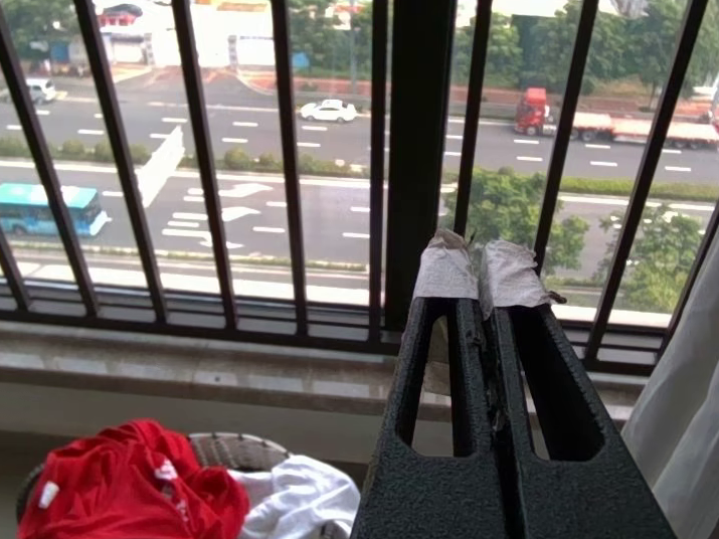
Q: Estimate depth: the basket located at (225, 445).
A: About 39 in.
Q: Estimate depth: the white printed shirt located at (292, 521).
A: About 34 in.
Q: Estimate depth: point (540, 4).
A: About 31 in.
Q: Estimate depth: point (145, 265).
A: About 44 in.
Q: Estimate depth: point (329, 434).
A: About 48 in.
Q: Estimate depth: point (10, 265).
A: About 46 in.
